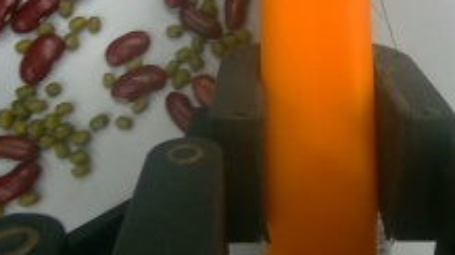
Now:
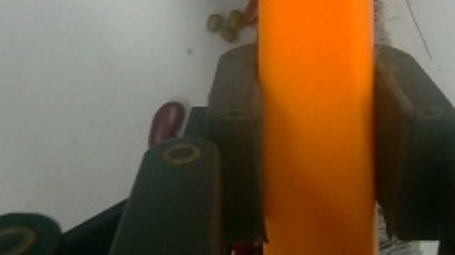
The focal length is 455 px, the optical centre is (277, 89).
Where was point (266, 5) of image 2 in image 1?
moved
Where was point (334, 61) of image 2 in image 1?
moved
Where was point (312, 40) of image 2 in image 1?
moved
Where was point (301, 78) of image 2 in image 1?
moved
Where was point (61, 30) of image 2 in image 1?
out of view
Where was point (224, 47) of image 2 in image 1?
out of view
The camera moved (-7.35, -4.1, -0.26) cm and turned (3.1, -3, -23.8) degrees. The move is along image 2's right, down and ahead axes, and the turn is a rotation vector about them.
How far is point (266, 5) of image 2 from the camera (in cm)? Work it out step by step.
In image 1: it moved, so can't triangulate
Depth by eye ≈ 7.6 cm
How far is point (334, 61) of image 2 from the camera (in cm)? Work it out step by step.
In image 1: it moved, so can't triangulate
Depth by eye ≈ 7.4 cm
